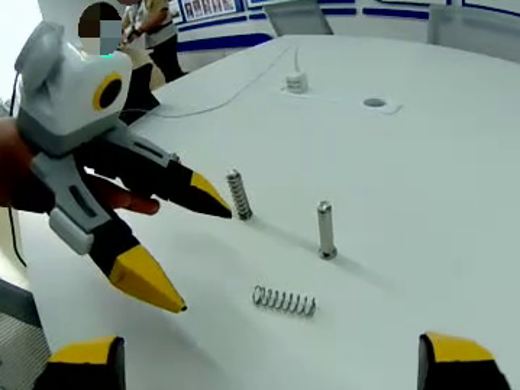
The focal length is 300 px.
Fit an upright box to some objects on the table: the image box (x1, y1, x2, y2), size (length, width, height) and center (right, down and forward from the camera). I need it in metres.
1. silver metal pin: [317, 200, 337, 260], [0.015, 0.007, 0.056], [0.056, 0.032, 0.250] m

